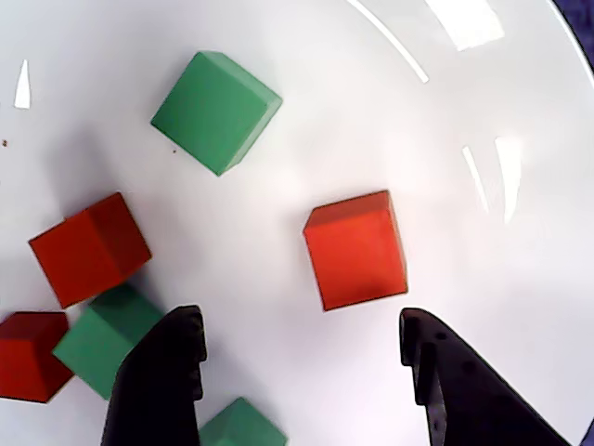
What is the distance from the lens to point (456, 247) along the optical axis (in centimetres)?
14.3

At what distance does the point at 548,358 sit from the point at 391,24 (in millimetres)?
115

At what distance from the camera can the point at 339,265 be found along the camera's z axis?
0.126 m

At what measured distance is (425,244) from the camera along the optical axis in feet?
0.472

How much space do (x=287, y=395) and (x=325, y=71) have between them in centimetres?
9.9

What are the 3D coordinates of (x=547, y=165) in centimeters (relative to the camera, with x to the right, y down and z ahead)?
(6.2, -1.6, 13.7)

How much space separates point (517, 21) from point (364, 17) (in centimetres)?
4.6

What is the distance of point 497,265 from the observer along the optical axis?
143 millimetres

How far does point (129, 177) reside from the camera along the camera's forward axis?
14.2 centimetres

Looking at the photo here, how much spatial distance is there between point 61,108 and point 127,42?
0.104ft

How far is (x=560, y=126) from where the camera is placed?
135mm

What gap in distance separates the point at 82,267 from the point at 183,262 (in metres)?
0.034

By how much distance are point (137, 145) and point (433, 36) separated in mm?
91

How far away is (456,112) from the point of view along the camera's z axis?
0.448 feet

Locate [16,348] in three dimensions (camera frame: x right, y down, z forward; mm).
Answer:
(-101, 41, 126)

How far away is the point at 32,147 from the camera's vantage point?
14.2cm

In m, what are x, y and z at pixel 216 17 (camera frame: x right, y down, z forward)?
(-0.033, -0.058, 0.131)

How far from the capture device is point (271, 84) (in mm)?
138
